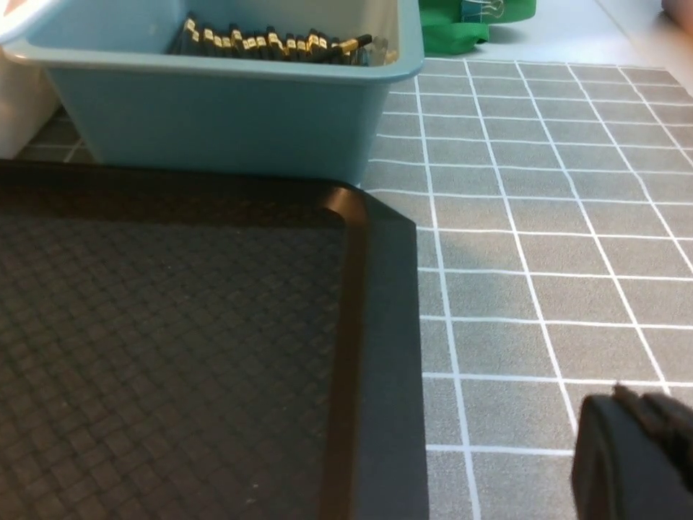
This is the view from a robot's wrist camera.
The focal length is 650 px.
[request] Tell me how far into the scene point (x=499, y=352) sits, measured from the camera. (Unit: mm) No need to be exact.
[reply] 324
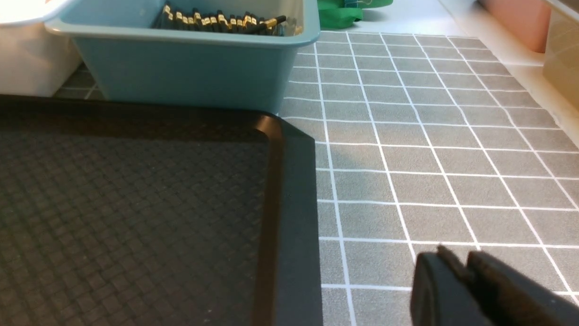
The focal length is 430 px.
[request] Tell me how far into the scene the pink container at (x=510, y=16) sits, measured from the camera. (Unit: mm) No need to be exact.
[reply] 684
